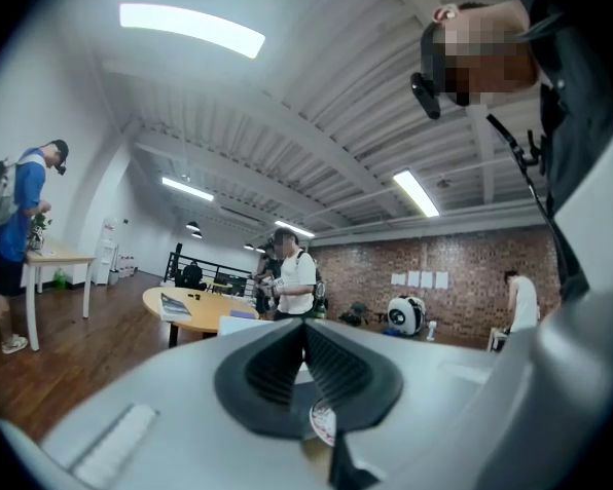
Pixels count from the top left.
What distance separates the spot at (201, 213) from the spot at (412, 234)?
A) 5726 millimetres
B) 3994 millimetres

A) 5726 millimetres

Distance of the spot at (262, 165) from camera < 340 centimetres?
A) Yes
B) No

A) Yes

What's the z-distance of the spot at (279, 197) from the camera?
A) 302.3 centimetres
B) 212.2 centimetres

A) 302.3 centimetres

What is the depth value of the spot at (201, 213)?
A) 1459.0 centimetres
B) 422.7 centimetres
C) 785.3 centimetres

B) 422.7 centimetres

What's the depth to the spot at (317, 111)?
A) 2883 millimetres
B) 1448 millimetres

B) 1448 millimetres

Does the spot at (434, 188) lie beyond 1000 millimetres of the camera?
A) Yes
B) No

A) Yes

